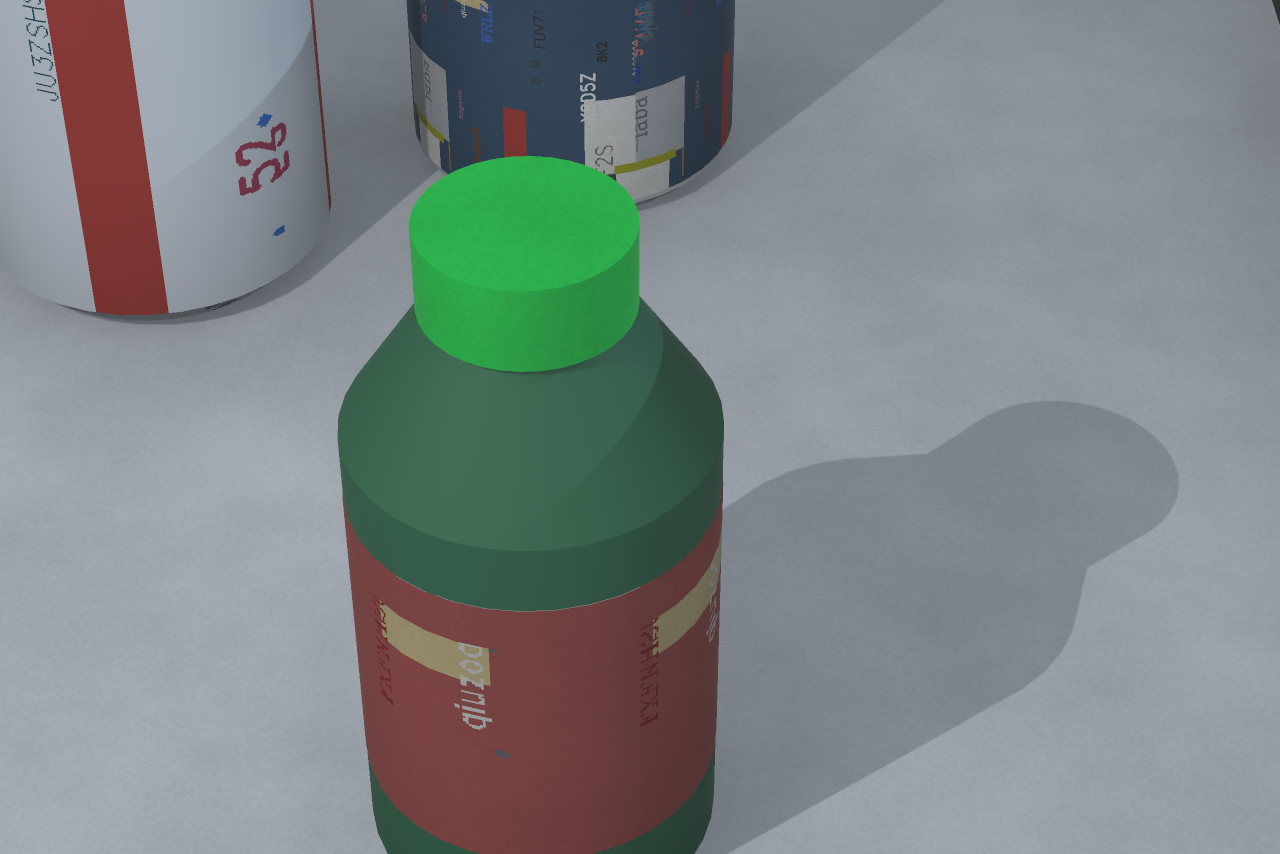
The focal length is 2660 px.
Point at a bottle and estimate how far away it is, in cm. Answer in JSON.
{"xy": [534, 533], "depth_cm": 34.7}
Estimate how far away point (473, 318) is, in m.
0.339
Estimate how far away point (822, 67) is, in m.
0.577
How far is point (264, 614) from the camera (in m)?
0.447
